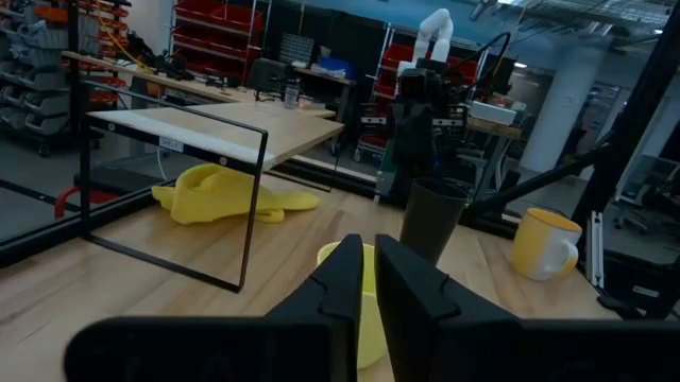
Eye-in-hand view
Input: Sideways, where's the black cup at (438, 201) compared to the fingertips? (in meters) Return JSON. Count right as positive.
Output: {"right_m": 0.112}
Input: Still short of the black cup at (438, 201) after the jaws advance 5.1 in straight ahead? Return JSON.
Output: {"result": true}
